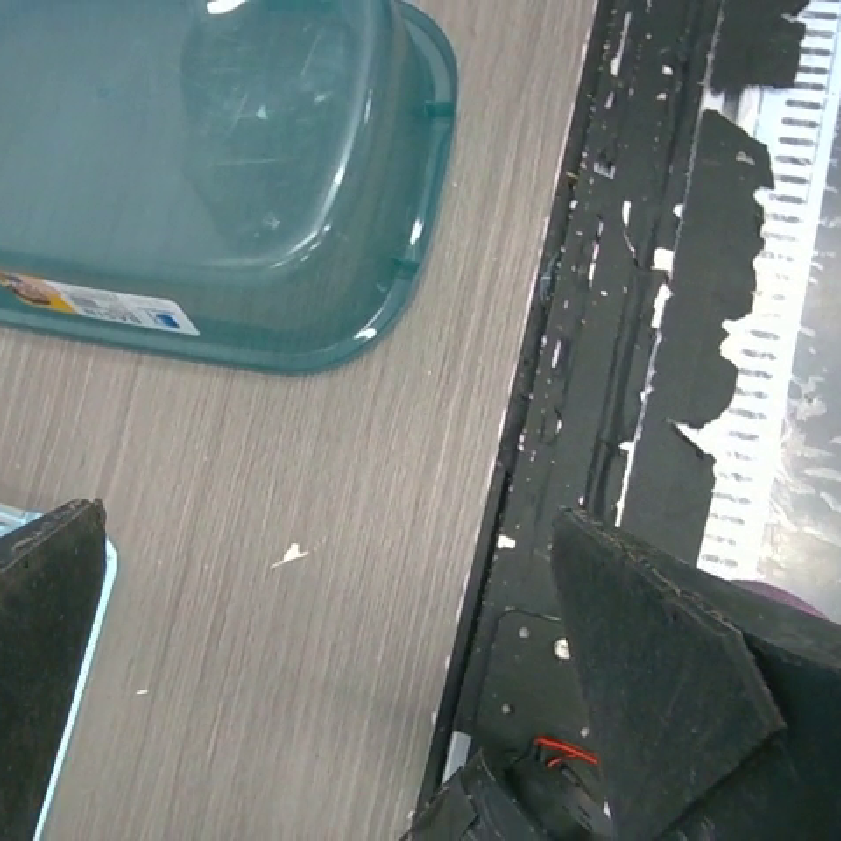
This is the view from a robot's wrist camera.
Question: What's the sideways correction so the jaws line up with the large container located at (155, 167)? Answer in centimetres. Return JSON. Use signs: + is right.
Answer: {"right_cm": -9}

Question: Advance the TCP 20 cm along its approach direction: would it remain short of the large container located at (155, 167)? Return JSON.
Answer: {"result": true}

